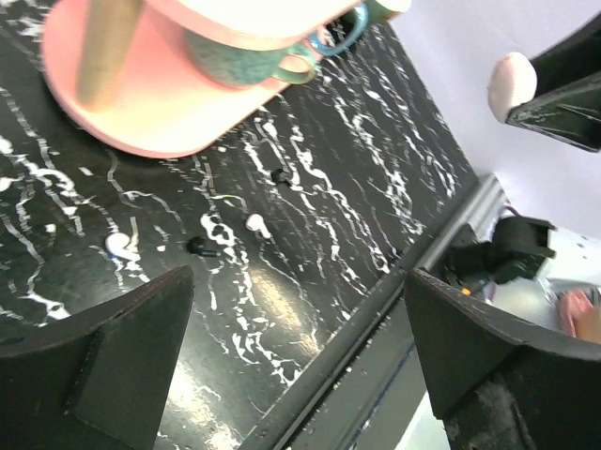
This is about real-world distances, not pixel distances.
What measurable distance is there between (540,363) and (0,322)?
0.34 metres

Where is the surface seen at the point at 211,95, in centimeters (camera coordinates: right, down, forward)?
(-9.6, -14.3, 39.0)

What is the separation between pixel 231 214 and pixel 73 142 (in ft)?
0.53

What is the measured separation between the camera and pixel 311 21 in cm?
25.9

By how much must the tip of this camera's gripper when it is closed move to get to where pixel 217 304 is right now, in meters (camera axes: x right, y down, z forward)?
(-0.083, 0.057, 0.219)

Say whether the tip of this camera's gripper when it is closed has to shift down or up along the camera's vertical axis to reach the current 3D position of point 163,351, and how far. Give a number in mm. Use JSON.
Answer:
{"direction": "down", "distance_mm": 21}

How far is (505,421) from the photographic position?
7.6 cm

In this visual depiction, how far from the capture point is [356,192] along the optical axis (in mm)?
533

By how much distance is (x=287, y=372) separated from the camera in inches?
15.56

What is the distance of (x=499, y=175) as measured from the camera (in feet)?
2.67

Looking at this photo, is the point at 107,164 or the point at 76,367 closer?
the point at 76,367

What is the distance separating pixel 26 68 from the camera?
0.32m

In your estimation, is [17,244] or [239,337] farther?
[239,337]

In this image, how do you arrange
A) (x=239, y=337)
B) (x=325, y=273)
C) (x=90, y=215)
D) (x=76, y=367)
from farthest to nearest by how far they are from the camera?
(x=325, y=273) → (x=239, y=337) → (x=90, y=215) → (x=76, y=367)

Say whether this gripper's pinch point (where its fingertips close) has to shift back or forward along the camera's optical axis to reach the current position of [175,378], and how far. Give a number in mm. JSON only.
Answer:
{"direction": "forward", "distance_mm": 178}

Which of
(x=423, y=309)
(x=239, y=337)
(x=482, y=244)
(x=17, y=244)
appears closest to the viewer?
(x=423, y=309)

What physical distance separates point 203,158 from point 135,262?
5.30 inches

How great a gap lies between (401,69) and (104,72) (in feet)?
1.89

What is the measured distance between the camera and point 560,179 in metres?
0.74

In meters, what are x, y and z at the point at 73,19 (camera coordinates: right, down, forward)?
(-0.206, -0.189, 0.327)

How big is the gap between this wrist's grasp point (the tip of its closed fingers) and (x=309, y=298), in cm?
29.4

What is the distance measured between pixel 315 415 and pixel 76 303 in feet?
0.87

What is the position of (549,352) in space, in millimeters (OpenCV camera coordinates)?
(45, 23, 66)

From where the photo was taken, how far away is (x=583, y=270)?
479mm

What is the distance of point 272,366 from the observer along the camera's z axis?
38.7 centimetres

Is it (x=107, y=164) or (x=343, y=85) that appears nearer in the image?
(x=107, y=164)

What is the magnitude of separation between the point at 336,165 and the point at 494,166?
47.5cm
